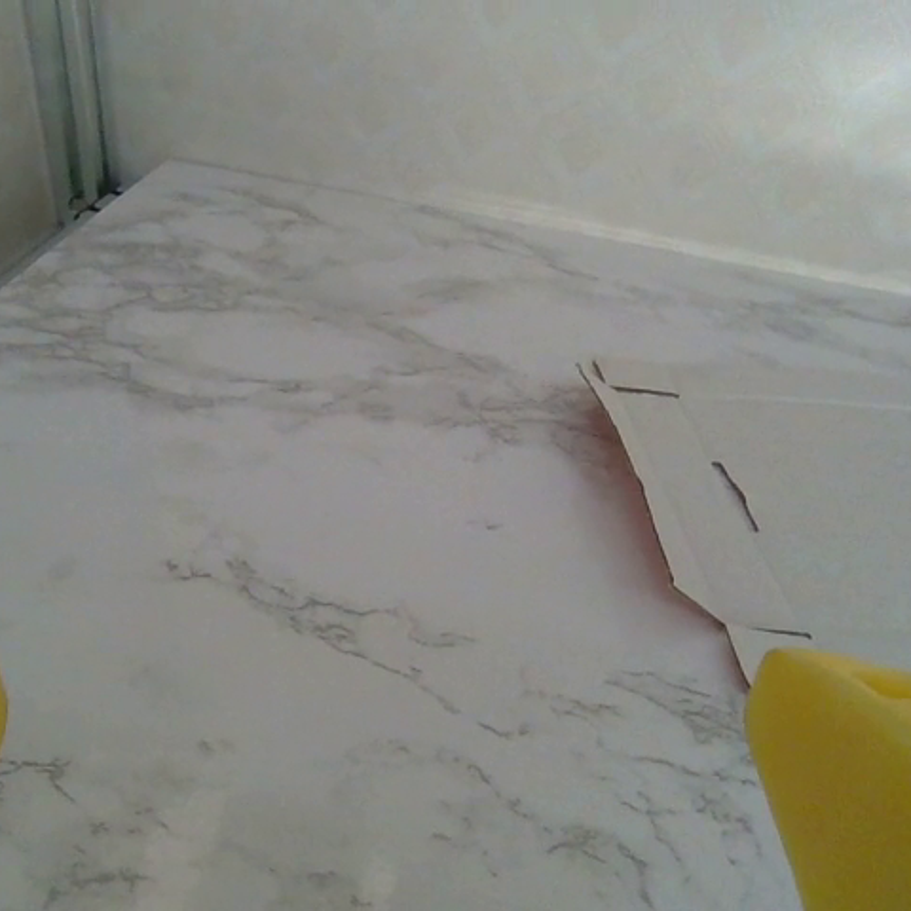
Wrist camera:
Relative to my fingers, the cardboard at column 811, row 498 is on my right.
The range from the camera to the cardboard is 29.3 cm.
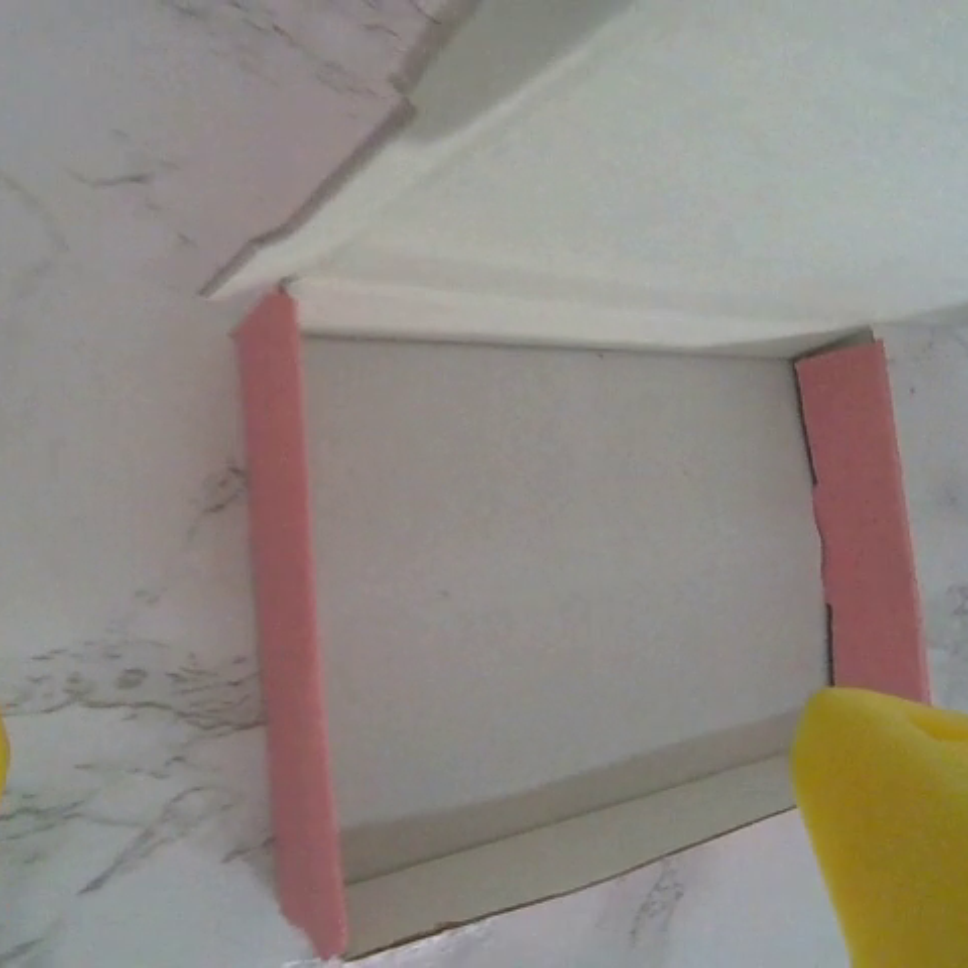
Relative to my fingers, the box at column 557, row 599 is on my right.
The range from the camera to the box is 21.4 cm.
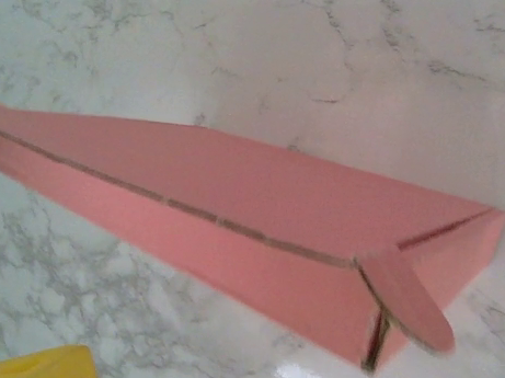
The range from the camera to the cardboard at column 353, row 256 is 9.0 cm.
